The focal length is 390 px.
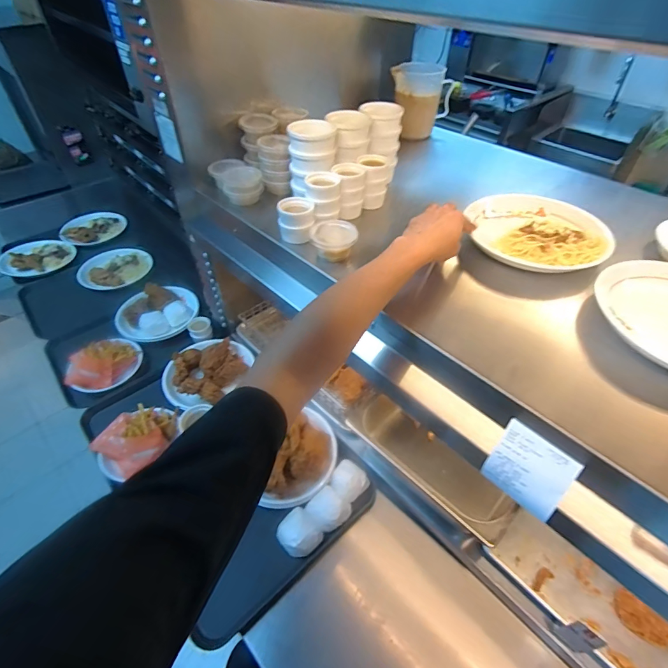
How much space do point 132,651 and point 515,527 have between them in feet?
2.266

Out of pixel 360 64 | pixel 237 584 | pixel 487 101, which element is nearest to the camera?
pixel 237 584

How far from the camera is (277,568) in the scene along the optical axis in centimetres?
68.0

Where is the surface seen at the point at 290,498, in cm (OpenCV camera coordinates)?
(-8.3, 31.2, 73.9)

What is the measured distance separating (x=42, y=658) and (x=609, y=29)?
5.594ft

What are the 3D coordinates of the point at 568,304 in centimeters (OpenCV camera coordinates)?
(34.2, -4.2, 57.0)

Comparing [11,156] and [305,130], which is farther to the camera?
[11,156]

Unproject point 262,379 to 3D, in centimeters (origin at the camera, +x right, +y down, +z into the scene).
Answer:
(-6.5, 4.1, 35.5)

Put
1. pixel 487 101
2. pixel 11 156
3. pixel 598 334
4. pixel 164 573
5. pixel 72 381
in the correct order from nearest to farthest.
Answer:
pixel 164 573, pixel 598 334, pixel 72 381, pixel 11 156, pixel 487 101

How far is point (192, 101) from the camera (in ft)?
4.412

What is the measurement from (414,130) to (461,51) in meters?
1.673

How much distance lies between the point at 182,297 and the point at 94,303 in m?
0.317

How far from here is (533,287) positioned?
601 mm

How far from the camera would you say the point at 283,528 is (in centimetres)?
69.9

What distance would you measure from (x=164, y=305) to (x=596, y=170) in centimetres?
206.6

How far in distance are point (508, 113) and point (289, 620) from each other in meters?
2.089

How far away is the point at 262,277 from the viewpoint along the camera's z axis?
0.797 metres

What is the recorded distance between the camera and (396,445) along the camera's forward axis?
82.1cm

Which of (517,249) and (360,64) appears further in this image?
(360,64)

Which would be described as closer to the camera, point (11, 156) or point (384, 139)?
point (384, 139)

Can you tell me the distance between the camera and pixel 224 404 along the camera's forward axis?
13.20 inches

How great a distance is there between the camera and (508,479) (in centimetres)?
43.6

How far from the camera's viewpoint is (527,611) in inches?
25.16
